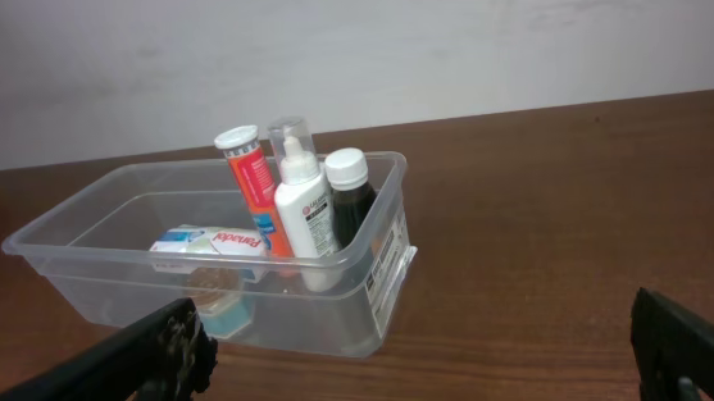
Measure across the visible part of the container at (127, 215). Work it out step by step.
Physical size: about 31.1 cm
Edge pixels: (34, 268), (415, 252)
Size in pixels = sqrt((415 - 34)^2 + (268 - 252)^2) = 381 px
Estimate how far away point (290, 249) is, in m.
0.357
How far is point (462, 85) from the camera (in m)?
0.609
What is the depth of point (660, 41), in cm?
53.8
